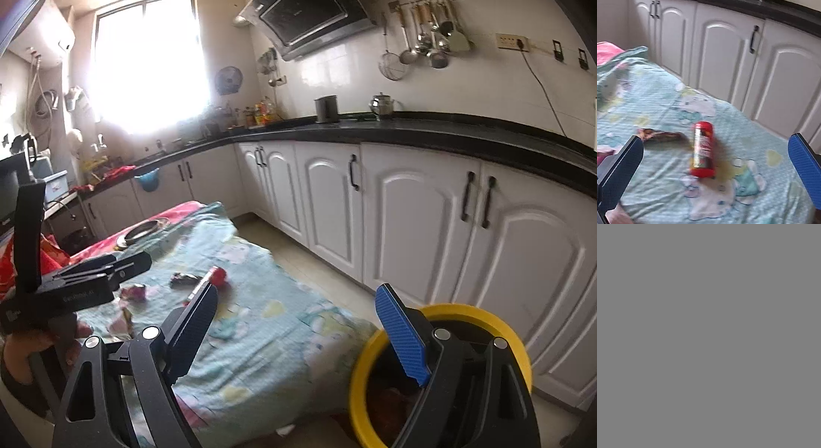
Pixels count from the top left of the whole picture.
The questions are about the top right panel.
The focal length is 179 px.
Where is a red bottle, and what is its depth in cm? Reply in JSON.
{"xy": [703, 151], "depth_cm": 24.3}
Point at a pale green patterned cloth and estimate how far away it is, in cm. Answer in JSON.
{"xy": [662, 195], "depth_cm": 19.8}
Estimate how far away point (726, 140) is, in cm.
29.9
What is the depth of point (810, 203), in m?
0.203
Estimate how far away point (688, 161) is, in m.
0.252
